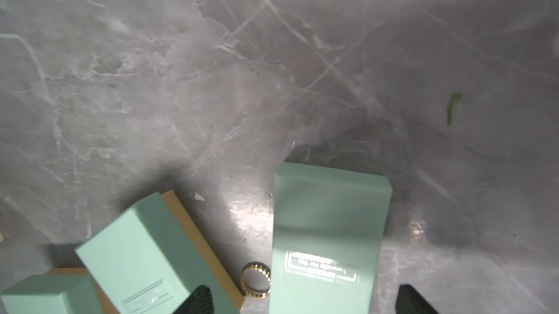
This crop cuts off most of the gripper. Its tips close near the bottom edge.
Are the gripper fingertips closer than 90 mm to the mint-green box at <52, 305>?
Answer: No
